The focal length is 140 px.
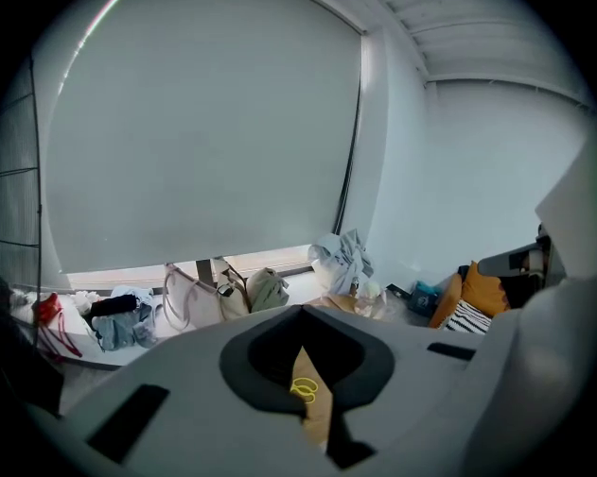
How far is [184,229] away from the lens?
53.5cm

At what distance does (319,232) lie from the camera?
1024 mm

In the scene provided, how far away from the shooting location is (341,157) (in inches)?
34.51

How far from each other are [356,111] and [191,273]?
1488mm

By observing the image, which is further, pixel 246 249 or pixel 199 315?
pixel 246 249

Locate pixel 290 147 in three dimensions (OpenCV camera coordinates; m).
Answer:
(-0.040, -0.475, 0.669)

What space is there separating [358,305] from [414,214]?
4.282 feet

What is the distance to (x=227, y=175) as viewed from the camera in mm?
562

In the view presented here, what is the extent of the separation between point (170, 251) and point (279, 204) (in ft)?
1.925

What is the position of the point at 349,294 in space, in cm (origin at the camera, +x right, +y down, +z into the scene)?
(30.6, 33.7, 80.2)

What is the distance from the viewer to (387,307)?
1.305 metres

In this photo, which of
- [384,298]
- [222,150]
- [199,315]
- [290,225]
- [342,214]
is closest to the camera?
[199,315]

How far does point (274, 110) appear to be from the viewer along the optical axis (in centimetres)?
54.3

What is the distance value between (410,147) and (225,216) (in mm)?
1412

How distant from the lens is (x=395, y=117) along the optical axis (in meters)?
0.658

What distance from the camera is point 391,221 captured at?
0.997m

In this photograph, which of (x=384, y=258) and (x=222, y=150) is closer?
(x=222, y=150)

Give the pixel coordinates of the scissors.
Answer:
[304,389]
